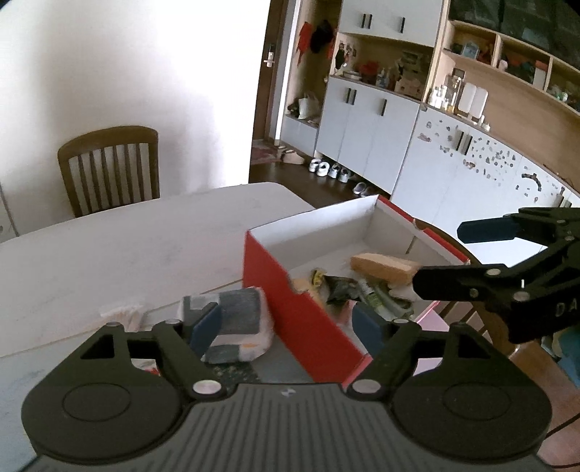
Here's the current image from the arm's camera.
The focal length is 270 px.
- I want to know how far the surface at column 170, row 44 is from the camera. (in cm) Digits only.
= 80.1
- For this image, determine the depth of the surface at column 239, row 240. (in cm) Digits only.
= 49.0
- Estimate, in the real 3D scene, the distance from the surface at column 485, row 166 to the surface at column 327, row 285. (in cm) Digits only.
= 164.5
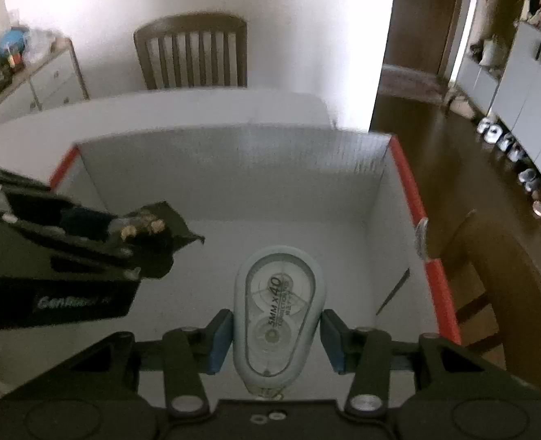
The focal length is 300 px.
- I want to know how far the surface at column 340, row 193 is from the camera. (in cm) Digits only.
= 26.7
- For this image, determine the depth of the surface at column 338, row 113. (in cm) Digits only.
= 122.8
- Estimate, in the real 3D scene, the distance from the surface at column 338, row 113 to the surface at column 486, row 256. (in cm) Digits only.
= 107.7
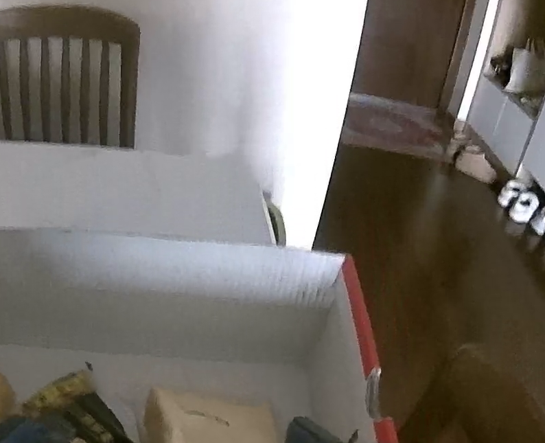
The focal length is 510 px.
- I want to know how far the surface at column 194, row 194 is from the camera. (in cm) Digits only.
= 52.8
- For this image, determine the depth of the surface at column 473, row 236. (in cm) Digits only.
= 202.9
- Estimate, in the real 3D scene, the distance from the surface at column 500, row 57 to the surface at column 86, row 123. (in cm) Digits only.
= 234.7
